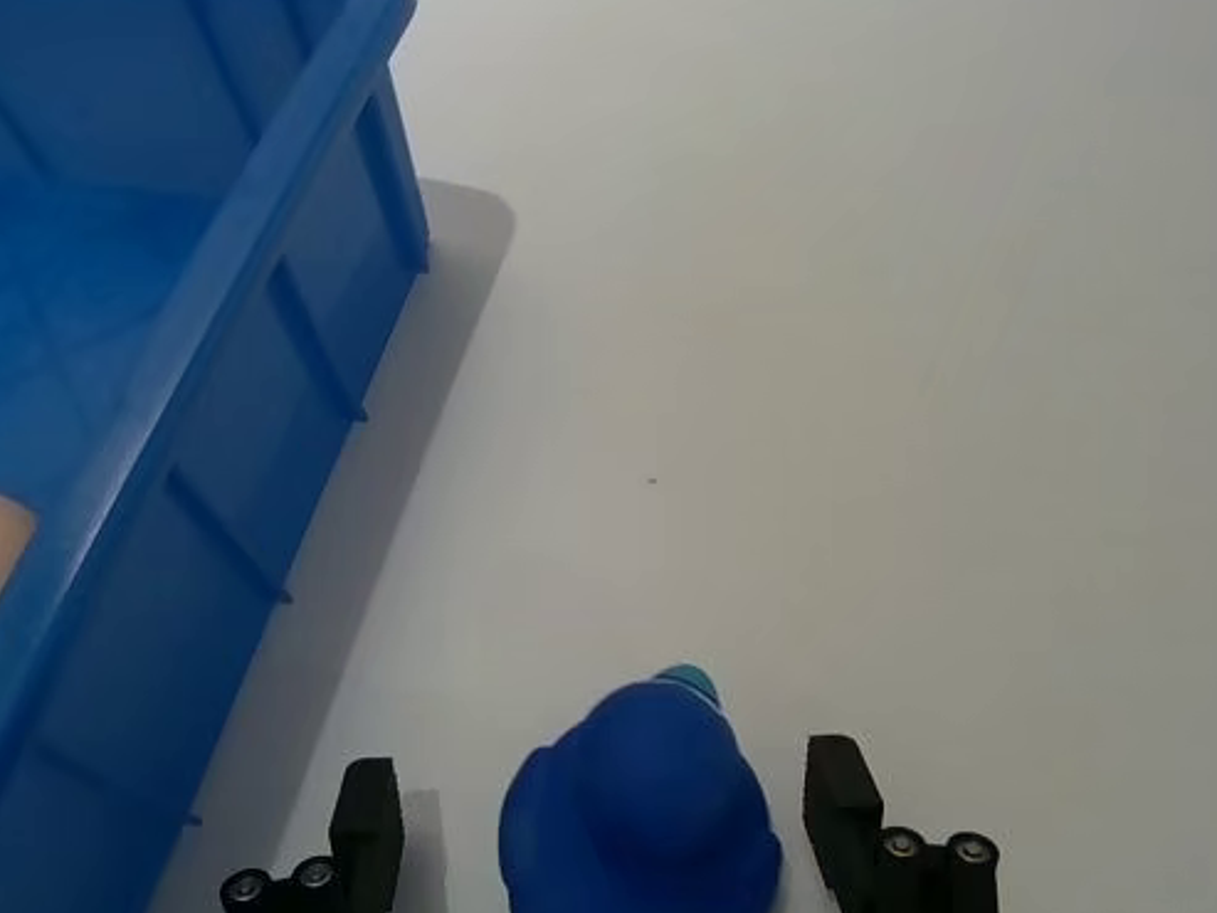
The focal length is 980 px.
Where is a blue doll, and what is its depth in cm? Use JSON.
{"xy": [640, 830], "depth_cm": 14.1}
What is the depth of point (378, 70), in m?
0.19
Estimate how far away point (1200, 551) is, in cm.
20.2
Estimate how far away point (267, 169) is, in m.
0.17
